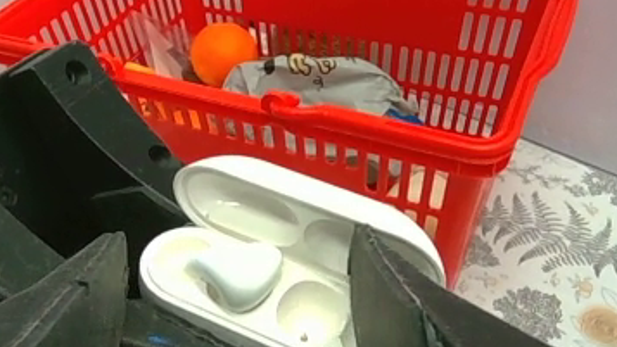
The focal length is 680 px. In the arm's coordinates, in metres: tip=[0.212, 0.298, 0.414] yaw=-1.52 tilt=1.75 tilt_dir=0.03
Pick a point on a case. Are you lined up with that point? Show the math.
Case: pixel (287, 318)
Going straight down, the gripper lands at: (239, 258)
Error right in the picture ≈ 0.009 m
Error up in the picture ≈ -0.010 m
Picture right, in the arm's axes = (cos(yaw), sin(yaw)) = (cos(-1.52), sin(-1.52)) = (0.051, -0.999)
Picture up, in the arm's axes = (-sin(yaw), cos(yaw)) = (0.999, 0.051)
Move = error right × picture right + error up × picture up = 0.009 × (0.051, -0.999) + (-0.010) × (0.999, 0.051) = (-0.010, -0.010) m
New position = tip + move = (0.212, 0.298) + (-0.010, -0.010) = (0.202, 0.288) m
Length of the move = √((-0.010)² + (-0.010)²) = 0.014 m
Lined up (within 0.02 m)? 0.014 < 0.02, so yes
